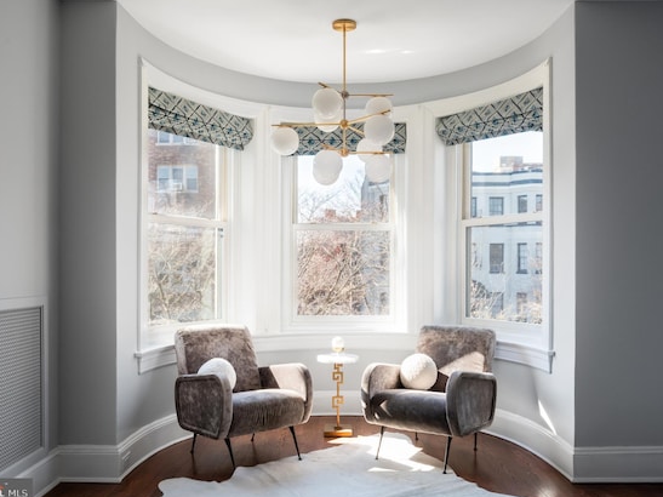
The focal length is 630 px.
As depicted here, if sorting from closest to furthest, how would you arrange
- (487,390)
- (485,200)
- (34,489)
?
(34,489) → (487,390) → (485,200)

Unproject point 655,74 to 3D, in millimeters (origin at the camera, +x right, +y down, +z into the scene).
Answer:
(1844, -991, 3558)

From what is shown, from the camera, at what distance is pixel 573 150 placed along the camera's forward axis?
3.60m

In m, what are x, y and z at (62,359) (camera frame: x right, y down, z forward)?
(-1.52, 0.62, 3.55)

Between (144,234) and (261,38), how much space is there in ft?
4.85

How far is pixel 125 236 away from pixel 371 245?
7.05 feet

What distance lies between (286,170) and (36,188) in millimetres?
2203

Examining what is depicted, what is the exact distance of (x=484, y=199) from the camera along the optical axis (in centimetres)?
477

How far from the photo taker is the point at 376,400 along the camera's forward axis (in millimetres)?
3976

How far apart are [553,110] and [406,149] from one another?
139cm

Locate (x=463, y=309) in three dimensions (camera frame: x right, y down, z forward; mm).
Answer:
(1041, 482, 4937)

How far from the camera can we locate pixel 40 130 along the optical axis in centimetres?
335

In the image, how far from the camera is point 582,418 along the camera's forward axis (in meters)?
3.54

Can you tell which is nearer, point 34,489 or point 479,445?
point 34,489

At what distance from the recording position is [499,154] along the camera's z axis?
15.3 feet

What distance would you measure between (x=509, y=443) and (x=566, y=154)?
1980mm

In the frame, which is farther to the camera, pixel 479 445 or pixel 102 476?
pixel 479 445

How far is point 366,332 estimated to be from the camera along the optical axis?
505 centimetres

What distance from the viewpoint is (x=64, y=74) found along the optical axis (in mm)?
3570

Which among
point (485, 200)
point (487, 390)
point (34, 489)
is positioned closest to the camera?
point (34, 489)

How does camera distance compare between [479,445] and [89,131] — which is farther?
[479,445]

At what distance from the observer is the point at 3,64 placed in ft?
9.81

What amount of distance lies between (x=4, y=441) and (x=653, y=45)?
4.02 metres
